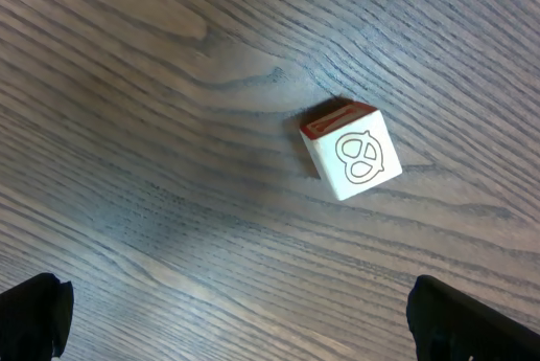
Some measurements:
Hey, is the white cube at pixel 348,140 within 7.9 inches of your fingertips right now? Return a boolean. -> True
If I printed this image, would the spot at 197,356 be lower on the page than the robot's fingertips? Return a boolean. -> True
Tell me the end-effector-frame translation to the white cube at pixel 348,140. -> Right: 2.0 inches, up: 0.9 inches, forward: 2.3 inches
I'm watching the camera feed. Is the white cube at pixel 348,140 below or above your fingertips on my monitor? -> Above
